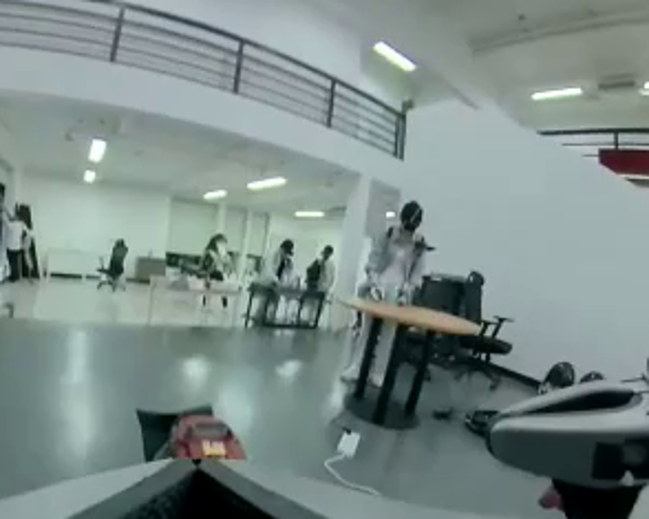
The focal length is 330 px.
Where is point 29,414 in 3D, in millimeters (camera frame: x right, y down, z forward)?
(-1466, 810, 1138)

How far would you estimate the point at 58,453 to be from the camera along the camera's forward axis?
978 mm

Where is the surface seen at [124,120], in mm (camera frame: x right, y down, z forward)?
(-2247, -1776, 3390)

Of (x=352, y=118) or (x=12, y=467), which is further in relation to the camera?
(x=352, y=118)

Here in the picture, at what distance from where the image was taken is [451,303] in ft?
13.87

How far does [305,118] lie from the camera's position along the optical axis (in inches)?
182.51

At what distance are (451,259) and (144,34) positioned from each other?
194.11 inches

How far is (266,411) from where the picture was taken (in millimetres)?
2033

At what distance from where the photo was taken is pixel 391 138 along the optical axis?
6017mm

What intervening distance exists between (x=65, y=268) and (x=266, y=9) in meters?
6.29

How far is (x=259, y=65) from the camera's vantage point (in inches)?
162.98

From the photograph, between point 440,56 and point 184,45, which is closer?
point 184,45

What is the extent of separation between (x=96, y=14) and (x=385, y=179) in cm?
468.1

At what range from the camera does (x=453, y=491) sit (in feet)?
5.18

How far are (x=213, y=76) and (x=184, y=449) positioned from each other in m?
4.19

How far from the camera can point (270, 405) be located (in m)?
2.15

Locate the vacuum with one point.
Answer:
[204,440]
